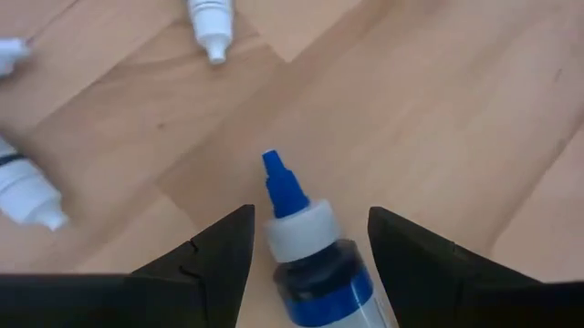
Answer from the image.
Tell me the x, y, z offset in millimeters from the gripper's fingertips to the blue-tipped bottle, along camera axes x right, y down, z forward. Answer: [0, 18, -12]
